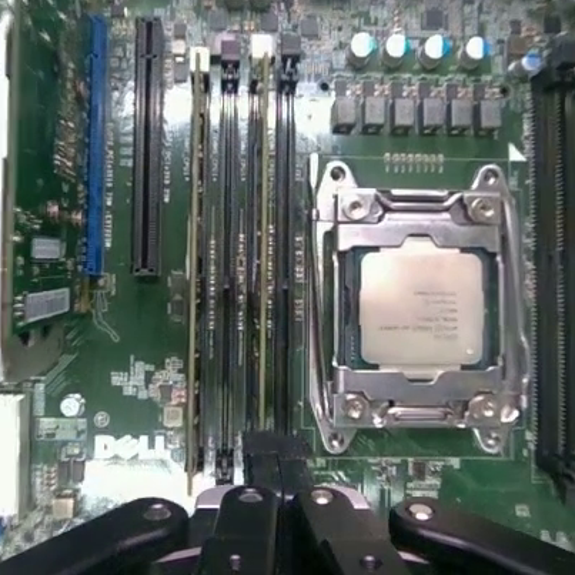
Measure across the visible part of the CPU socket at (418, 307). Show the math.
Actual span ≈ 8.3 cm
Edge pixels: (417, 426), (419, 189)
Span in pixels = sqrt((419 - 417)^2 + (426 - 189)^2) = 237 px
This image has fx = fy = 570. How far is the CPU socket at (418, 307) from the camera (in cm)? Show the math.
Depth = focal length * actual span / span in pixels = 570 * 8.3 / 237 = 20.0 cm
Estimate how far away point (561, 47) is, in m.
0.191
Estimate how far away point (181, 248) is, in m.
0.201
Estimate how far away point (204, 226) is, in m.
0.200
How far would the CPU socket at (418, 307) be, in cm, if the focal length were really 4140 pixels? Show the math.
Depth = focal length * actual span / span in pixels = 4140 * 8.3 / 237 = 145.0 cm
